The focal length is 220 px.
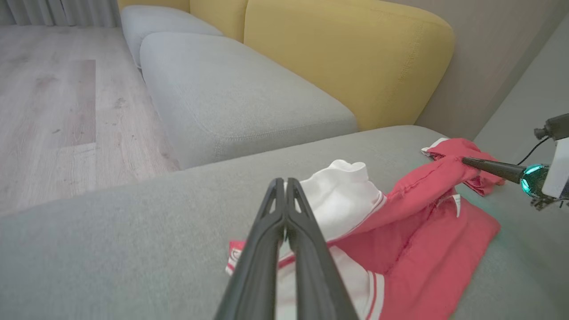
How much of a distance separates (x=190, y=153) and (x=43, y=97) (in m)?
1.22

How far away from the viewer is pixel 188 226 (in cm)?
26.4

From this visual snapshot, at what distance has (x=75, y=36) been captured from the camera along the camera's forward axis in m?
2.01

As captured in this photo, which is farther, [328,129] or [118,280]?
[328,129]

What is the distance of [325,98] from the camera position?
2.538 ft

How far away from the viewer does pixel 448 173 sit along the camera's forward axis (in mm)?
325

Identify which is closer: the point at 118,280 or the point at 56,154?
the point at 118,280

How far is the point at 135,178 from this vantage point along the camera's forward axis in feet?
2.58

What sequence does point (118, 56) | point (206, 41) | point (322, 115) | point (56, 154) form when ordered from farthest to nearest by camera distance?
point (118, 56), point (206, 41), point (56, 154), point (322, 115)

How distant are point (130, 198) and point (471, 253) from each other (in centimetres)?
47.3

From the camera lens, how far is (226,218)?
281 mm

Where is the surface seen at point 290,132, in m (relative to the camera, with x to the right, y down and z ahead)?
(0.017, -0.101, 0.594)

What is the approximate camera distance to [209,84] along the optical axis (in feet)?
2.23

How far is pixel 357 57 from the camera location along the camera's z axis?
0.77m

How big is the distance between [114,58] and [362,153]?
2.15 meters

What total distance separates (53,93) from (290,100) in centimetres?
139.0

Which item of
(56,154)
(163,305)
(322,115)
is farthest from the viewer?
(56,154)

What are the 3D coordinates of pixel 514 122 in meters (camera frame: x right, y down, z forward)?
(0.948, -0.194, 0.848)

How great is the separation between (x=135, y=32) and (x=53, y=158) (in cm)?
92.5

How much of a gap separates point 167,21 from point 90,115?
0.79 m

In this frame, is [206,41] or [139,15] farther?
[139,15]

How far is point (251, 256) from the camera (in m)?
0.06

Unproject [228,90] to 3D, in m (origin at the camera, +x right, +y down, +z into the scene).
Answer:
(-0.168, -0.238, 0.655)
